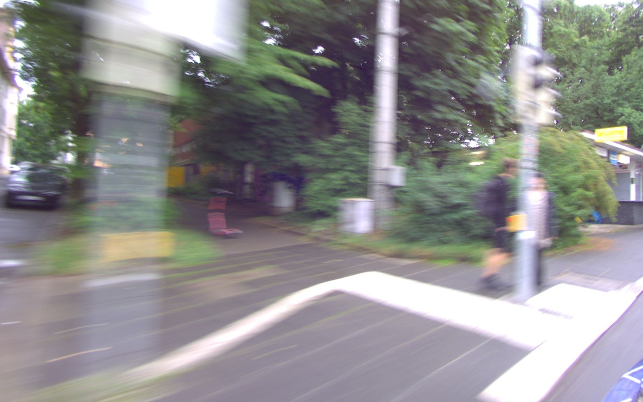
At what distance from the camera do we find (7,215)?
12.6 metres

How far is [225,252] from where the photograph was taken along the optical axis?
26.5 feet

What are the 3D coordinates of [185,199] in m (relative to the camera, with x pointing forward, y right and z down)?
(24.65, -8.76, -0.08)

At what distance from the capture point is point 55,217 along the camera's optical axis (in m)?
12.6

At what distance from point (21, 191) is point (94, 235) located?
1019cm

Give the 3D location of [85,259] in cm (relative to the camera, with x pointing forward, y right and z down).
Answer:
(654, -399, 95)

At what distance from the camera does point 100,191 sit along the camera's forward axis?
859cm

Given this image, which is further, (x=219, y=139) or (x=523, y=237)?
(x=219, y=139)

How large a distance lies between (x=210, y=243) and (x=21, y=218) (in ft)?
24.6

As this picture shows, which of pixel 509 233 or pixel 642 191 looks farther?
pixel 642 191

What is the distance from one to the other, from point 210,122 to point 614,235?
1402 cm

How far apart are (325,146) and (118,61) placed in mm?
9168

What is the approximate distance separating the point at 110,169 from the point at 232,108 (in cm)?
578

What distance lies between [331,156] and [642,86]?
2053cm

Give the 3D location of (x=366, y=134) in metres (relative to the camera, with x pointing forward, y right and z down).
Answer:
(11.99, 1.45, -2.05)

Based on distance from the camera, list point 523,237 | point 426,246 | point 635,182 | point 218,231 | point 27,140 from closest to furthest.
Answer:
point 523,237 < point 426,246 < point 218,231 < point 635,182 < point 27,140

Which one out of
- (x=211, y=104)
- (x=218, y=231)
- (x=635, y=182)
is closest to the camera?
(x=218, y=231)

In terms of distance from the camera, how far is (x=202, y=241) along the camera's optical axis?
348 inches

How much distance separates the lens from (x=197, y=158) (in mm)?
13590

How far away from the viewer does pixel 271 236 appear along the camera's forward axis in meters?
10.2

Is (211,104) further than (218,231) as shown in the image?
Yes

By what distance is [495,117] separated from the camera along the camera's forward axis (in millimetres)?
22428

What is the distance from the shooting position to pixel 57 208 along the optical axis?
1580 cm
